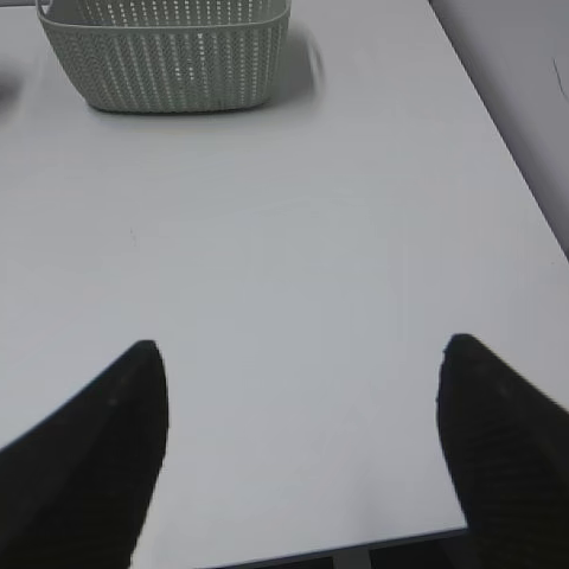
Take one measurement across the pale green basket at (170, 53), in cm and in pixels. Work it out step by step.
Physical size ≈ 17.6 cm
Edge pixels: (57, 56), (280, 56)
Size in pixels = 280 - 57 = 223 px
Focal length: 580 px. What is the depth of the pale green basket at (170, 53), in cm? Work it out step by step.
Depth = focal length × physical size / size in pixels = 580 × 17.6 / 223 = 45.8 cm
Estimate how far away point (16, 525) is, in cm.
6.2
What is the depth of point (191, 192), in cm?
45.1
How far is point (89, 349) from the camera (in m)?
0.365
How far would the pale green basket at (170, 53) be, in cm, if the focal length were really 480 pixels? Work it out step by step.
Depth = focal length × physical size / size in pixels = 480 × 17.6 / 223 = 37.9 cm
